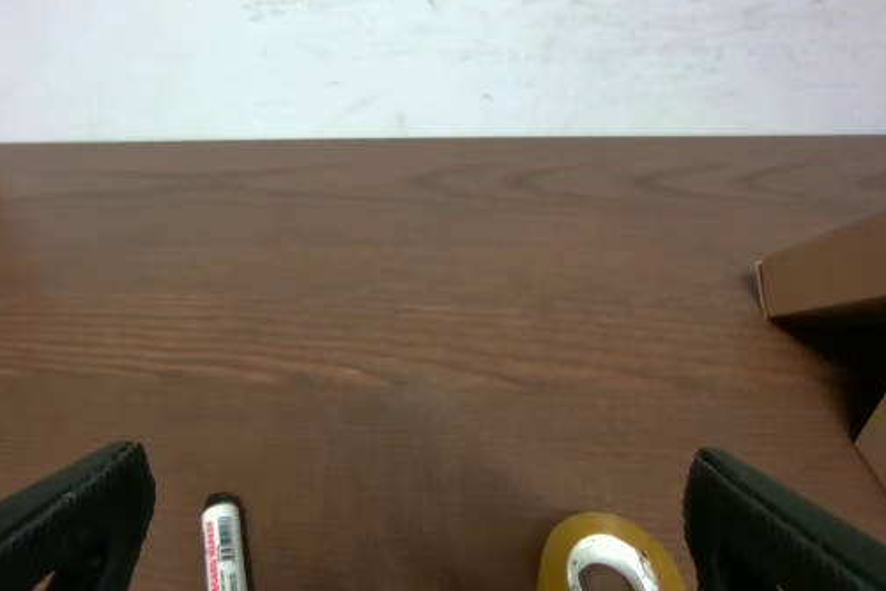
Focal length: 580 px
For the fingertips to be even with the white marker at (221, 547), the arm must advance 9 cm.
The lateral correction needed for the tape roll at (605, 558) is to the right.
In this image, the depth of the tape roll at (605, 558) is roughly 23 cm.
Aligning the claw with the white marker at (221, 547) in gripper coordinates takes 8 cm left and 14 cm down.
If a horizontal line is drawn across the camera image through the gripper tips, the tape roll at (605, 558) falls below it.
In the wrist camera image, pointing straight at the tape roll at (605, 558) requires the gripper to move down.
